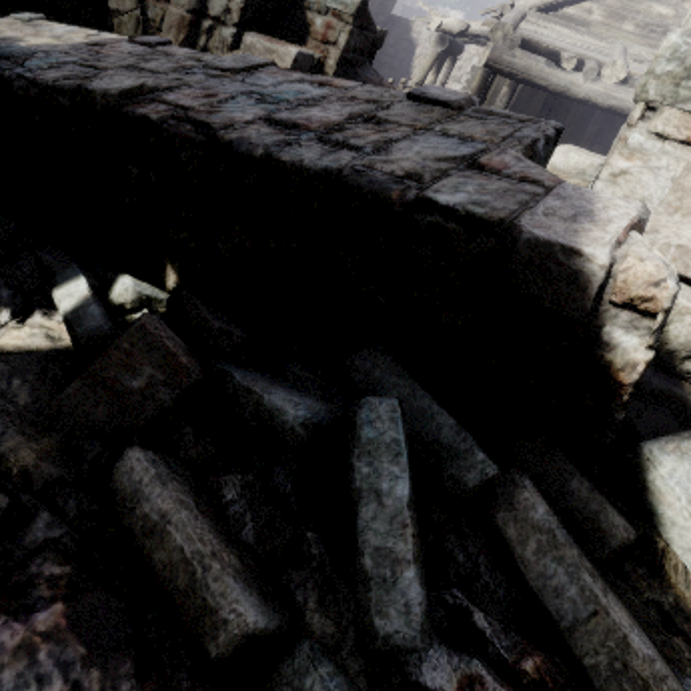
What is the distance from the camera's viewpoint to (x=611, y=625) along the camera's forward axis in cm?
198

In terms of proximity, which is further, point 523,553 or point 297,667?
point 523,553

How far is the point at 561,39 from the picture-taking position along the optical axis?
13354mm

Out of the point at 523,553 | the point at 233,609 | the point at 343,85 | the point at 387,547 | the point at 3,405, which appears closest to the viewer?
the point at 233,609

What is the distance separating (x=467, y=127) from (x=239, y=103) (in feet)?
3.65

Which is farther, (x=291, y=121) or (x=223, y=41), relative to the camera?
(x=223, y=41)

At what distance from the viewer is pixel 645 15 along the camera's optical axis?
14.1m

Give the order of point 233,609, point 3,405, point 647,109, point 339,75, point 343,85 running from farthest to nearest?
point 339,75
point 343,85
point 647,109
point 3,405
point 233,609

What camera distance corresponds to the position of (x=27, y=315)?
2.94m

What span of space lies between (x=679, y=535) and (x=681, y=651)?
0.36 meters

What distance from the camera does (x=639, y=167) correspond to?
2.92m

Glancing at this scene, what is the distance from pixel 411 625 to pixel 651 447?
1.09 metres

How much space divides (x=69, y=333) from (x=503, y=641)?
196 cm

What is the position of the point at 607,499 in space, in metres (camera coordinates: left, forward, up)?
(-0.82, 2.37, -0.47)

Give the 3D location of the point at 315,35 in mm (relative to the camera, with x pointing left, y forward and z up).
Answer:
(403, 7995, 4114)

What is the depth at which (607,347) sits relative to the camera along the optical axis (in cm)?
213

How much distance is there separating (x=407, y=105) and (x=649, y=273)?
168 cm

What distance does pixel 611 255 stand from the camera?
1.99 meters

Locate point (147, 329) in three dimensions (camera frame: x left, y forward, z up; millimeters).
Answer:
(777, 2409, 69)

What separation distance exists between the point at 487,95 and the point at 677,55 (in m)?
13.4

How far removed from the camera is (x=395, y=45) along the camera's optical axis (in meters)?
31.0

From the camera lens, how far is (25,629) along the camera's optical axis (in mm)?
1774
